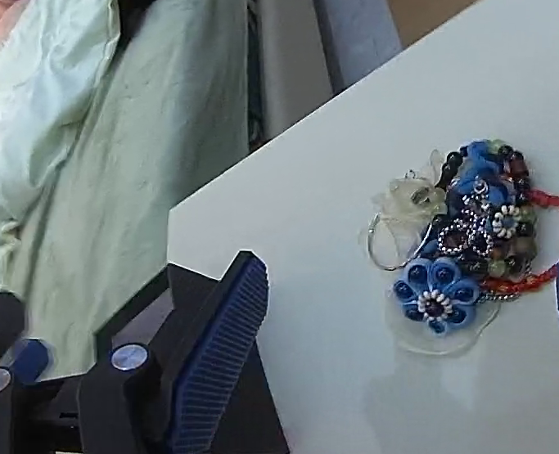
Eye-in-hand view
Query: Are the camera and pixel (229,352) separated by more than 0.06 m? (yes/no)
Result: yes
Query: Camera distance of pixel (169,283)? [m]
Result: around 0.295 m
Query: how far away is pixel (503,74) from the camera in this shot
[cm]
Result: around 24.1 cm
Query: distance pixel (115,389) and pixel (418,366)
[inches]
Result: around 7.2 in
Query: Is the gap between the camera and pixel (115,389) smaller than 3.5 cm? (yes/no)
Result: no
